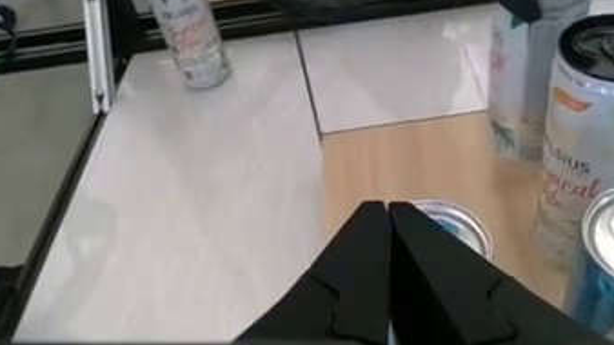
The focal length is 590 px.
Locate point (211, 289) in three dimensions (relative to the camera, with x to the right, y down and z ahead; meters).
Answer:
(-0.074, 0.091, 0.471)

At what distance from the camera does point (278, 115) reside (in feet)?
1.991

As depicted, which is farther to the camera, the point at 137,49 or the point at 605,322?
the point at 137,49

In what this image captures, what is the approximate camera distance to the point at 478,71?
0.597 metres

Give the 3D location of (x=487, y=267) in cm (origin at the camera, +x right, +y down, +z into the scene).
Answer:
(2.4, 1.2, 7.7)

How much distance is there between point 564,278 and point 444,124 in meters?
0.161

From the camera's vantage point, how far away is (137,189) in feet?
1.868

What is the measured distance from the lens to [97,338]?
0.460 m

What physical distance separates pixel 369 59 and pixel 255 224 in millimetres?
248

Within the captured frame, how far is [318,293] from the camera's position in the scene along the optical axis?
0.071 m

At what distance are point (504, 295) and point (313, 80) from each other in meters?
0.582

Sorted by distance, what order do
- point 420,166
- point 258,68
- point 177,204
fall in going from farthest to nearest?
point 258,68 → point 177,204 → point 420,166

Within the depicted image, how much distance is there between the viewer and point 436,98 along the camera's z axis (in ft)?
1.902

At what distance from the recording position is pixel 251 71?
26.46 inches

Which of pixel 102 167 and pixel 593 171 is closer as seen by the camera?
pixel 593 171

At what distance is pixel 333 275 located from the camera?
7.6 cm

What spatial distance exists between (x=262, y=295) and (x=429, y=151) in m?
0.170

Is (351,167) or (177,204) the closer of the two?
(351,167)

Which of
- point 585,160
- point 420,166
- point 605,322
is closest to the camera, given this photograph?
point 605,322

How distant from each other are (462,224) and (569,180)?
10.3 centimetres

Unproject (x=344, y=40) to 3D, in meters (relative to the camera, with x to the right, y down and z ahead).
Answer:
(0.044, -0.156, 0.683)

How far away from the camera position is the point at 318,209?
507 mm

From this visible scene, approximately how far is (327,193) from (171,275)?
0.148 meters
